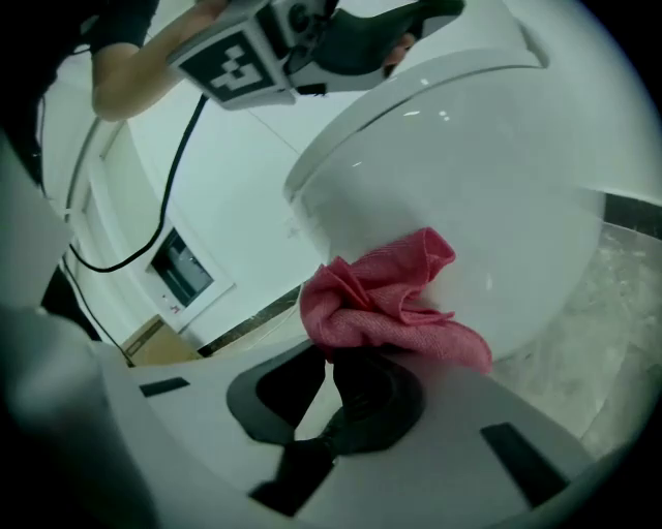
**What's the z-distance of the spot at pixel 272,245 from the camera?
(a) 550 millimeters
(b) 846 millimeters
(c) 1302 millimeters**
b

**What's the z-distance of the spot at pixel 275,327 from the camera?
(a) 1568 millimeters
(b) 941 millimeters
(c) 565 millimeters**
b

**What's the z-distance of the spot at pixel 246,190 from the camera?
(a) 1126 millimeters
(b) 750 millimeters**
b

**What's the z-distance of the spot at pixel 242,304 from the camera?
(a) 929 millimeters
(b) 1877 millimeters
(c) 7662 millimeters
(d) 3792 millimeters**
a

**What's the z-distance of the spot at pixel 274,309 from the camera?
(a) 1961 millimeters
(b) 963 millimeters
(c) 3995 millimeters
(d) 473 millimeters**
b

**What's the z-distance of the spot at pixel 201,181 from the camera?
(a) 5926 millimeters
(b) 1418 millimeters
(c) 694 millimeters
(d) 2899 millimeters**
c

